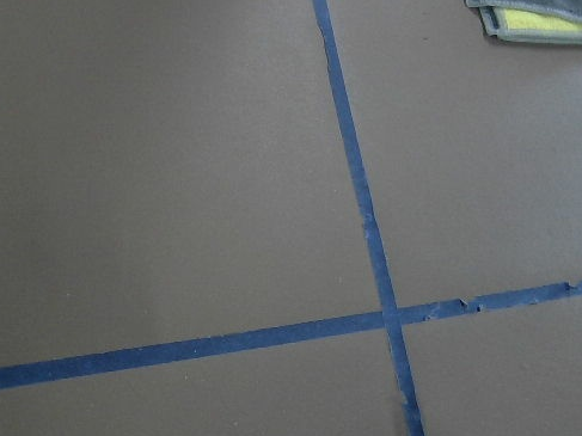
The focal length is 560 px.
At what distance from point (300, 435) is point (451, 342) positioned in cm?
10.4

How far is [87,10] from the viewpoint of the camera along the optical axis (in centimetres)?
32.8

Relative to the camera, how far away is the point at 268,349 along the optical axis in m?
0.30

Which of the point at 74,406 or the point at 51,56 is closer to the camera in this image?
the point at 74,406

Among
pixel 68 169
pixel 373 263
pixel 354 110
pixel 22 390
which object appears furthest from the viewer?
pixel 354 110

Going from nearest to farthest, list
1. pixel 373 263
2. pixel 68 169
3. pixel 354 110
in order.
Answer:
pixel 68 169 < pixel 373 263 < pixel 354 110

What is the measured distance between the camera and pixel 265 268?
312 mm

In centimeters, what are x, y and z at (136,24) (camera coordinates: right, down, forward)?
(-9.3, -11.7, 33.4)

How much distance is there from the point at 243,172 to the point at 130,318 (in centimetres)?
10.3

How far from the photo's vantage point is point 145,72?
32.7cm

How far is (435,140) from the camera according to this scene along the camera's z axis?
0.36 metres

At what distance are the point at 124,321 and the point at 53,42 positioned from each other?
16.6 centimetres

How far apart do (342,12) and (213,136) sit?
0.430 feet

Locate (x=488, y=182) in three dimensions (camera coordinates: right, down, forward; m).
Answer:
(0.130, -0.024, 0.366)

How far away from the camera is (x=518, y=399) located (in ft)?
1.08

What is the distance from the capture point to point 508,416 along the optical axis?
0.32 m

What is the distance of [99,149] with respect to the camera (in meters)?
0.31

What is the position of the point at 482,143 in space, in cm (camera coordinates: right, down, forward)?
(12.8, -5.0, 37.4)

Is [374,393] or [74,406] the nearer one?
[74,406]

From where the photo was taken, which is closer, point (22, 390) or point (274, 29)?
point (22, 390)

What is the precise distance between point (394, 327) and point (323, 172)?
0.10m

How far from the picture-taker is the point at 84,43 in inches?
12.67
